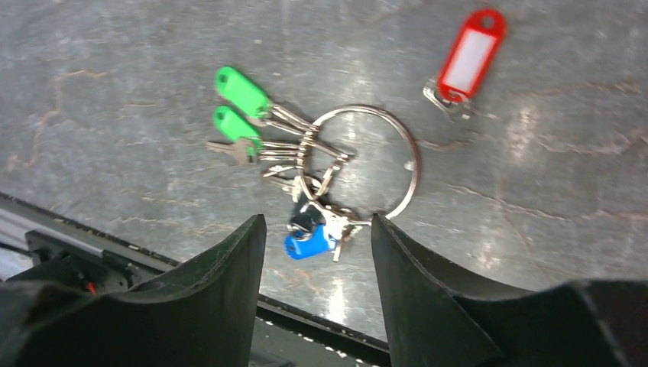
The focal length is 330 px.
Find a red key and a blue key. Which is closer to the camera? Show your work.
Red key: at (472, 53), depth: about 17.7 cm
Blue key: at (309, 245), depth: about 25.8 cm
Compare the depths: 17.7 < 25.8
Closer: red key
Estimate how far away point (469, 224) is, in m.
0.209
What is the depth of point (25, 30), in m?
0.326
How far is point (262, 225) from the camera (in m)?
0.138
